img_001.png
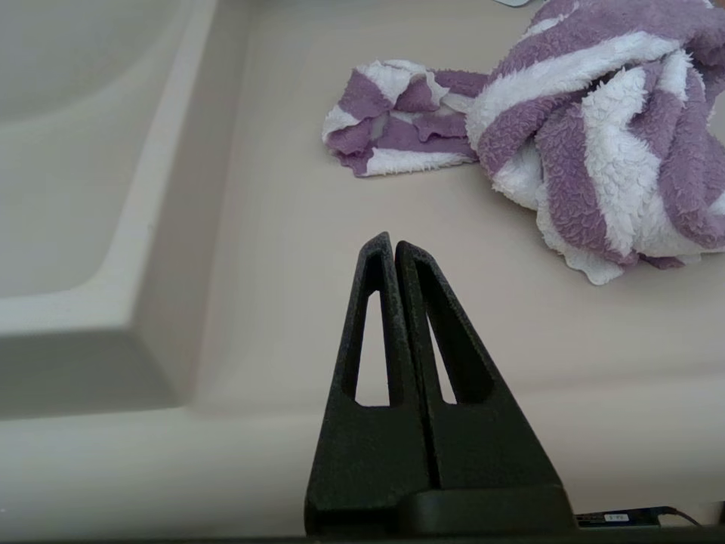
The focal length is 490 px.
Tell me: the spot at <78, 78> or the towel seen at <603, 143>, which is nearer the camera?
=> towel seen at <603, 143>
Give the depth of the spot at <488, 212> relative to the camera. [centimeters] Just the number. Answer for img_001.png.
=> 26
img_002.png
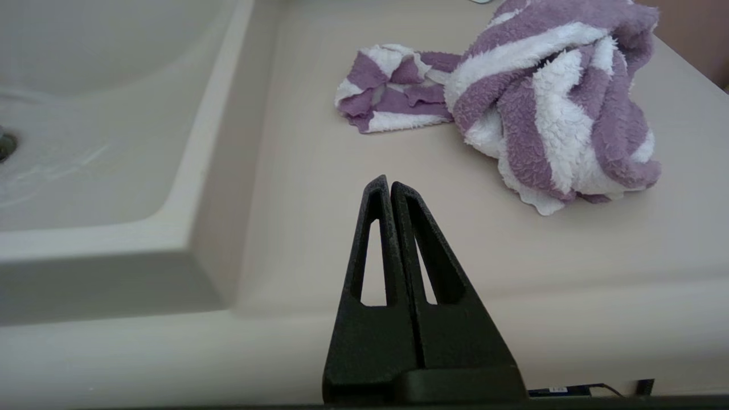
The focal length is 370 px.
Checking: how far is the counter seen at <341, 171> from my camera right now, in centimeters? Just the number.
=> 26
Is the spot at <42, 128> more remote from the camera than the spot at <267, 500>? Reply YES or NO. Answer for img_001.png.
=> YES
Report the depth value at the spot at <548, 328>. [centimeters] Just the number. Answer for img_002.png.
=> 18
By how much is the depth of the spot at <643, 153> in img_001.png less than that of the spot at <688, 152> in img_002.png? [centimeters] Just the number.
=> 7
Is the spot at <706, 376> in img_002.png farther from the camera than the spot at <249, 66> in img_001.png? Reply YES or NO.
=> NO
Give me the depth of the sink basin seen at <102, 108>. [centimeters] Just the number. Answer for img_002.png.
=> 37
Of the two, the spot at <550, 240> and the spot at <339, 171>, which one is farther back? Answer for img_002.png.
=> spot at <339, 171>
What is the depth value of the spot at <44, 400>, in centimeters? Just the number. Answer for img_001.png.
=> 18
